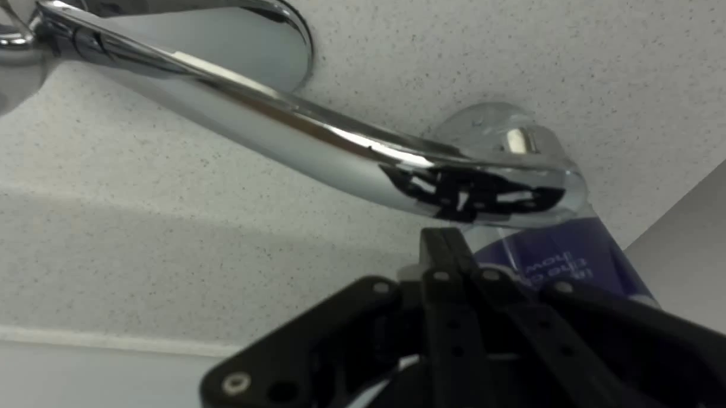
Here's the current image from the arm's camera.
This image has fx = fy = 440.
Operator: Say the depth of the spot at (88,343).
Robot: Roughly 24.2 cm from the viewpoint.
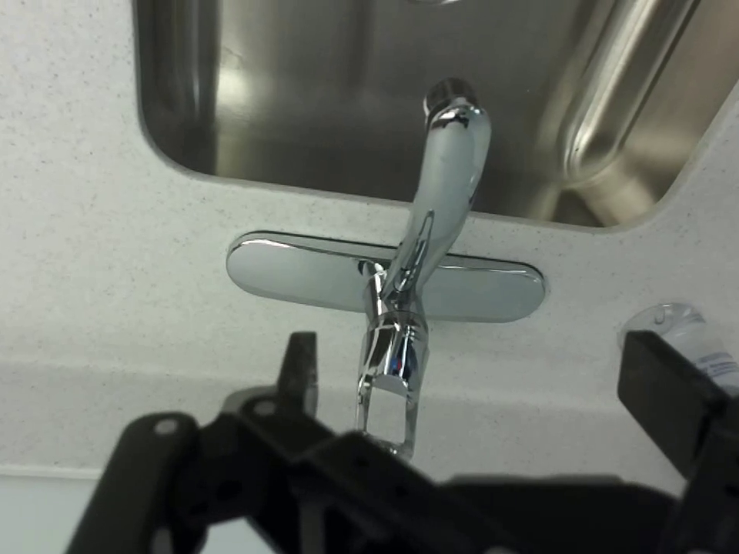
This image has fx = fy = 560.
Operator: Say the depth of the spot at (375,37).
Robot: Roughly 49.0 cm from the viewpoint.
